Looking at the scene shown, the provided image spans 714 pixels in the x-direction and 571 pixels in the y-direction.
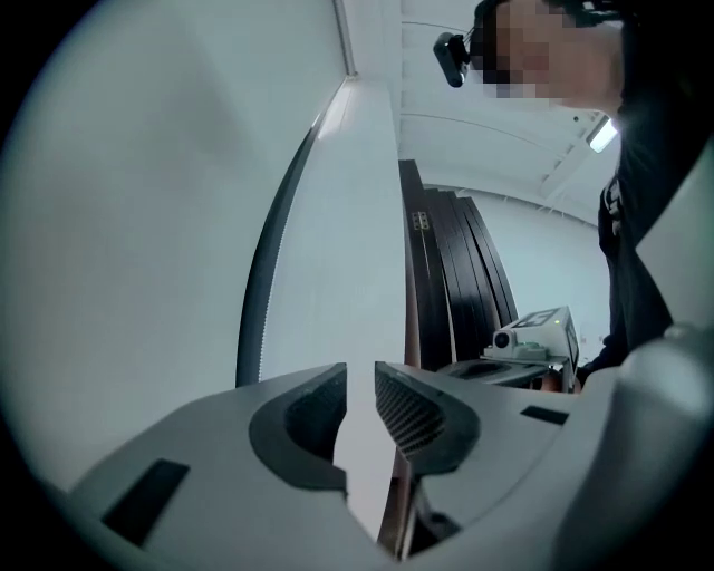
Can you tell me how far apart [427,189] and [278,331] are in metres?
0.628

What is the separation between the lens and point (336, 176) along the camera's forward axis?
362 millimetres

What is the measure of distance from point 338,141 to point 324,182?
18.6 centimetres

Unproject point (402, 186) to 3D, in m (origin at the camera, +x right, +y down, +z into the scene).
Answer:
(0.123, -0.268, 0.410)

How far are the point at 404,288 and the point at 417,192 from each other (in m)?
0.291

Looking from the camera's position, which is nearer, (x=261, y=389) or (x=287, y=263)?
(x=261, y=389)

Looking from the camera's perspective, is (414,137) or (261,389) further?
(414,137)

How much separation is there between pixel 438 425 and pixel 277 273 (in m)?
0.327

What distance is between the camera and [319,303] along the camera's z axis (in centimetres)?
28.6

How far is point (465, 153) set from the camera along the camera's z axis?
1.156m

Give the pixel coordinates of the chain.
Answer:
(267, 303)

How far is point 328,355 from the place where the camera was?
0.858 ft

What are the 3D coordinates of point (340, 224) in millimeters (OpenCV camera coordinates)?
(-32, -121, 324)

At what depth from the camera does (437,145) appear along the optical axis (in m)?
1.165

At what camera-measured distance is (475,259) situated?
0.443m

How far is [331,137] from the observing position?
413mm

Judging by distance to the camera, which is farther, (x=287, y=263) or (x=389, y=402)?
(x=287, y=263)

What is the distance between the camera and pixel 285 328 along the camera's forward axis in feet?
0.916
